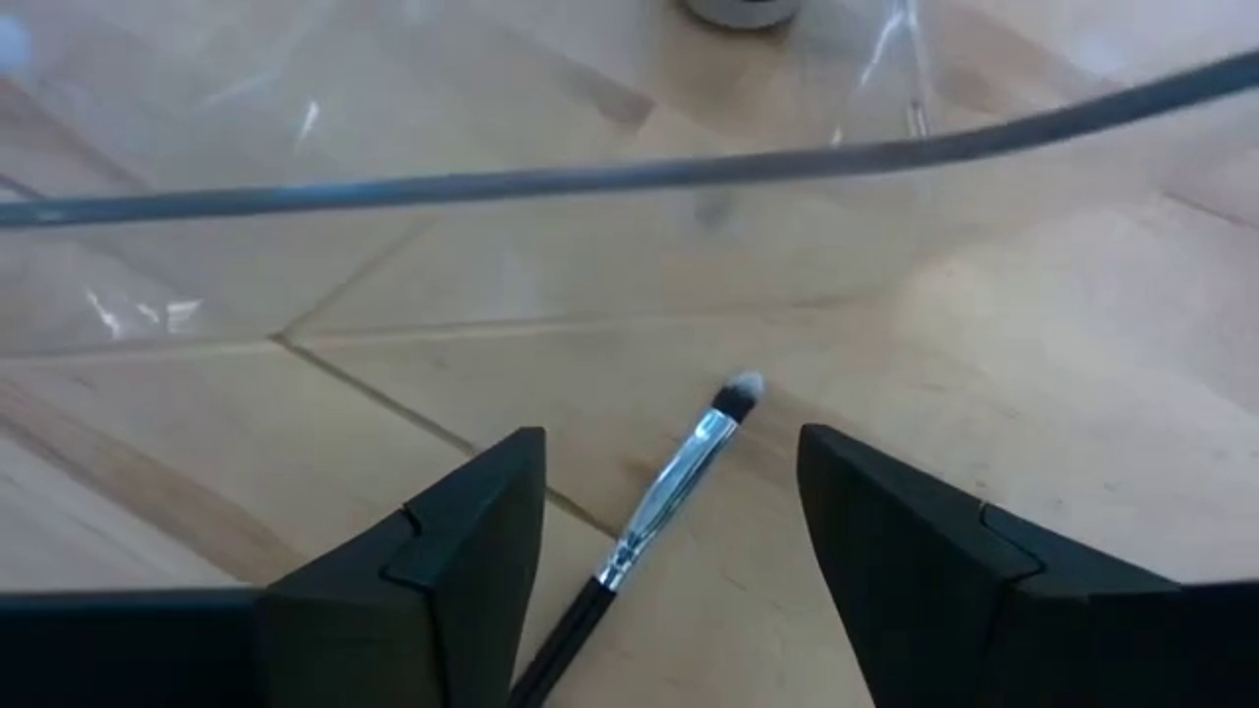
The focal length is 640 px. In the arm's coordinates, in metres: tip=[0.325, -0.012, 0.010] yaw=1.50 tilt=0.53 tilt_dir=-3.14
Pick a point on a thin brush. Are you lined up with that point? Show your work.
Thin brush: pixel (669, 490)
Going straight down, the gripper lands at: (681, 458)
Gap right in the image ≈ -0.003 m
Gap up in the image ≈ -0.006 m
Image right, in the arm's axes = (cos(yaw), sin(yaw)) = (cos(1.50), sin(1.50)) = (0.071, 0.997)
Image up, in the arm's axes = (-sin(yaw), cos(yaw)) = (-0.997, 0.071)
Move = gap right · image right + gap up · image up = -0.003 · (0.071, 0.997) + (-0.006) · (-0.997, 0.071) = (0.006, -0.003) m
Goal = tip + move = (0.325, -0.012) + (0.006, -0.003) = (0.331, -0.015) m
Distance to move = √(0.006² + (-0.003)²) = 0.007 m
Lined up (within 0.02 m)? 0.007 < 0.02, so yes
